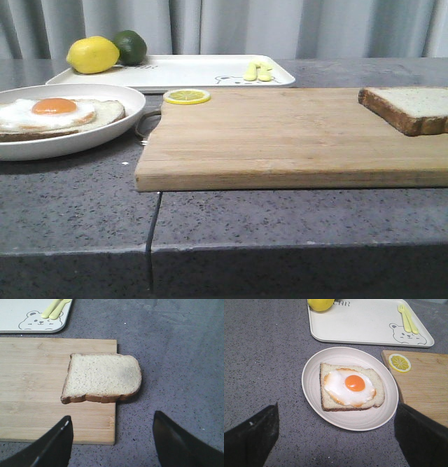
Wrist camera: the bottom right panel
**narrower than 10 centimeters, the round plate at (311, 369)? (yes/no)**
No.

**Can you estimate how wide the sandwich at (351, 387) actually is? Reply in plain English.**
The sandwich at (351, 387): about 13.5 centimeters.

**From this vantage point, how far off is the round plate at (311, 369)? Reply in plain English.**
35.8 centimeters from the camera.

